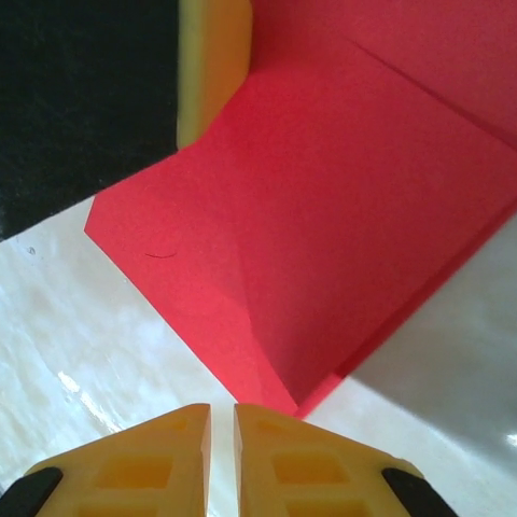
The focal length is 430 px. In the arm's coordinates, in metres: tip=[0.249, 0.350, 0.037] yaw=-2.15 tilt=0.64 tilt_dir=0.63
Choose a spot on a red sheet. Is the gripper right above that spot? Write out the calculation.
Red sheet: at (289, 237)
Where the gripper would land: (279, 374)
Error right in the image ≈ 0.002 m
Error up in the image ≈ 0.039 m
Image right, in the arm's axes = (cos(yaw), sin(yaw)) = (cos(-2.15), sin(-2.15)) = (-0.547, -0.837)
Image up, in the arm's axes = (-sin(yaw), cos(yaw)) = (0.837, -0.547)
Move = error right × image right + error up × image up = 0.002 × (-0.547, -0.837) + 0.039 × (0.837, -0.547) = (0.032, -0.023) m
Target = tip + move = (0.249, 0.350) + (0.032, -0.023) = (0.281, 0.327) m
Distance to move = √(0.032² + (-0.023)²) = 0.039 m
Lined up (within 0.02 m)? 0.039 ≥ 0.02, so no
